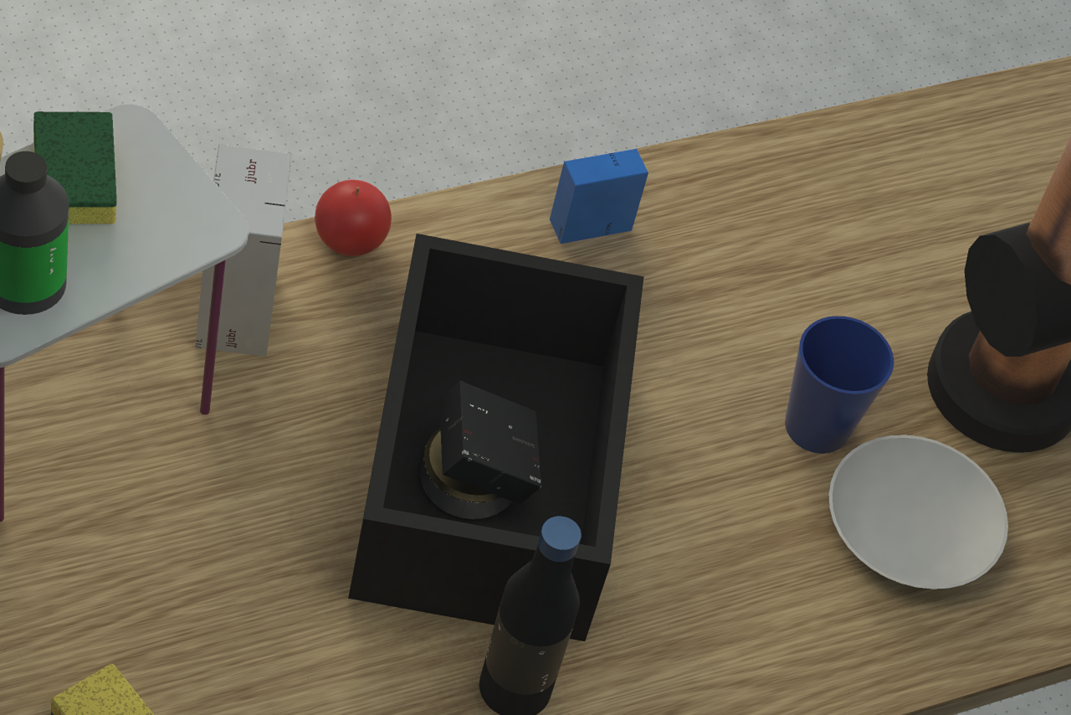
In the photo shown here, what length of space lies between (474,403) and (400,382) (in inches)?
2.70

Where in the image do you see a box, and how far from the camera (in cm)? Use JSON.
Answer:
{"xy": [258, 259], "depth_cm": 227.9}

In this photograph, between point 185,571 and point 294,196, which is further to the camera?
point 294,196

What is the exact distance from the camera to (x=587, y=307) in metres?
2.373

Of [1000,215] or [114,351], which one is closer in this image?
[114,351]

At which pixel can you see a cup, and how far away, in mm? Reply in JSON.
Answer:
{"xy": [835, 381], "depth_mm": 2429}

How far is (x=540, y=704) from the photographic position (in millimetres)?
2202

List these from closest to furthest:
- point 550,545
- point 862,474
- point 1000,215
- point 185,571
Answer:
point 550,545 → point 185,571 → point 862,474 → point 1000,215

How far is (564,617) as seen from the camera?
6.889 feet

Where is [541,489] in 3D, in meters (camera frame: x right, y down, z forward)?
(0.005, 0.114, 2.345)

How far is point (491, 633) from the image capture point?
2253mm

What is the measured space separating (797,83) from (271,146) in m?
0.788

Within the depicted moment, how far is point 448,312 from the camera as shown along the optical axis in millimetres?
2400

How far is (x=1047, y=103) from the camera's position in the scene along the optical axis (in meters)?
2.727

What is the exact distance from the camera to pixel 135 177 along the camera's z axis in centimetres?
217.4

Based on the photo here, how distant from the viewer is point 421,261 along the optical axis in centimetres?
232.3

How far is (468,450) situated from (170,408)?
28.0cm

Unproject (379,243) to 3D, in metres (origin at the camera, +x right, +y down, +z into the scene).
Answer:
(-0.140, -0.103, 2.447)

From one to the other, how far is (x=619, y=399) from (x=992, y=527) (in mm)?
363
